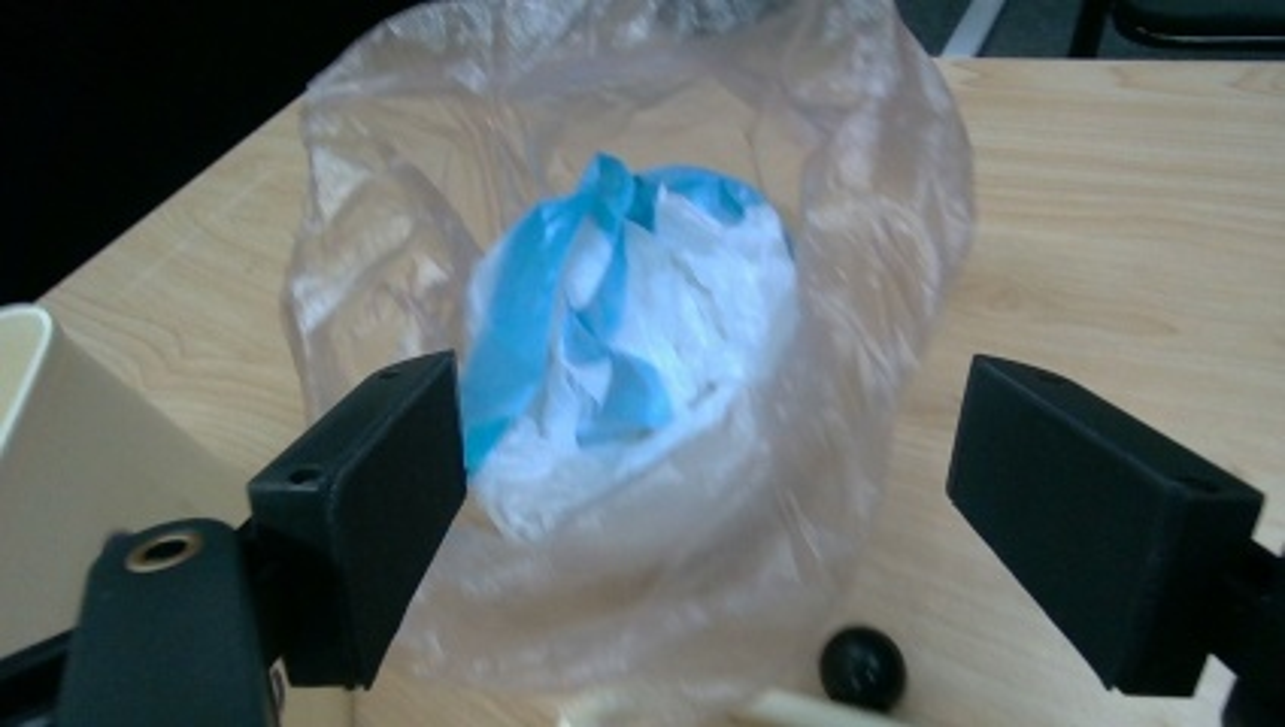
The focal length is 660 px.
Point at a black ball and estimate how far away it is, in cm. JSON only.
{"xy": [862, 664], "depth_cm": 18.7}
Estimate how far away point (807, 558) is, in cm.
22.7
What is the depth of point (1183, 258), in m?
0.268
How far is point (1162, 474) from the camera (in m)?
0.065
